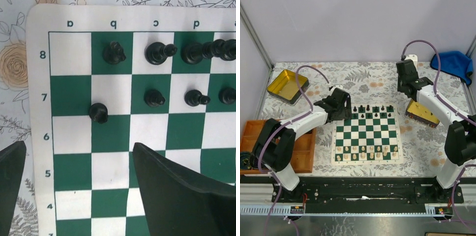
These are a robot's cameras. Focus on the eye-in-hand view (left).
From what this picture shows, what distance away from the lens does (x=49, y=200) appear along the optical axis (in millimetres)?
203

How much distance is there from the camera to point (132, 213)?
227mm

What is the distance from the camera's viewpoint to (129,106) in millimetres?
203

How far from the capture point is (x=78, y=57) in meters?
0.184

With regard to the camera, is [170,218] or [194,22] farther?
[194,22]

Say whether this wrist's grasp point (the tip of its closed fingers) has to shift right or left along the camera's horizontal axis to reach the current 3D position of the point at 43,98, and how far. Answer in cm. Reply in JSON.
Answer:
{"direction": "left", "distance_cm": 4.1}

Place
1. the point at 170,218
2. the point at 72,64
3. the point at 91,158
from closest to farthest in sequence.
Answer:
1. the point at 170,218
2. the point at 72,64
3. the point at 91,158

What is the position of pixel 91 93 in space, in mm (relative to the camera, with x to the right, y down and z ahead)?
(-25, -22, 193)

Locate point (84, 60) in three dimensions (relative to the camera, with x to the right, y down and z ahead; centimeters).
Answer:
(-3.0, -5.1, 18.6)

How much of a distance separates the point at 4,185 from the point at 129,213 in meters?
0.159

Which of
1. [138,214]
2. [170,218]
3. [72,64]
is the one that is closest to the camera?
[170,218]

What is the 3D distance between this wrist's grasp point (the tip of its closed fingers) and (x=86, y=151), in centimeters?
5.7

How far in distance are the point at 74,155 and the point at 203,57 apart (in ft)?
0.457

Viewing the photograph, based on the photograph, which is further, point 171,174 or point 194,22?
point 194,22

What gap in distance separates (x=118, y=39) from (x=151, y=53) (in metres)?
0.031

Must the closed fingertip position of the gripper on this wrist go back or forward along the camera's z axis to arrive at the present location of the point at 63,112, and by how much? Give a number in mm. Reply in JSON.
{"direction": "forward", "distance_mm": 44}

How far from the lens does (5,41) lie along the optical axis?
169mm

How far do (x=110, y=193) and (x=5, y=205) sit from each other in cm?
13.0

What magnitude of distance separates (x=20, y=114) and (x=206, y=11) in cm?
19.0

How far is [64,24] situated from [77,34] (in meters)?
0.014

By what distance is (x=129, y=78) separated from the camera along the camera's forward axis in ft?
0.648

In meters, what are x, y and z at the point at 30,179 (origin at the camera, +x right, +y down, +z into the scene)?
(-0.086, 0.061, 0.198)

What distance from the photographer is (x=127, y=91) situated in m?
0.199

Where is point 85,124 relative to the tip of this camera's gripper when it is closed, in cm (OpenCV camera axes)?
(-0.4, -1.5, 5.1)

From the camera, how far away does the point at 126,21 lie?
0.614 ft

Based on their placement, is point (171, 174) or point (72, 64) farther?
point (72, 64)

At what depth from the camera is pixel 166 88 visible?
8.14 inches
